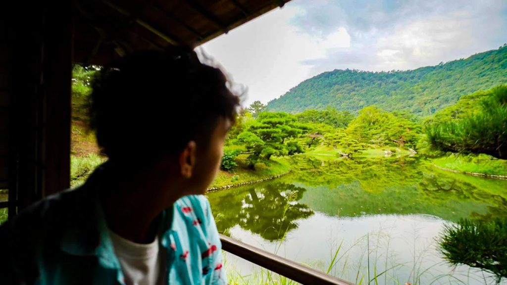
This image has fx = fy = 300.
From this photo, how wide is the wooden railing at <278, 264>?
7 centimetres wide.
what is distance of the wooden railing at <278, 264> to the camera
Estimated at 128 centimetres.
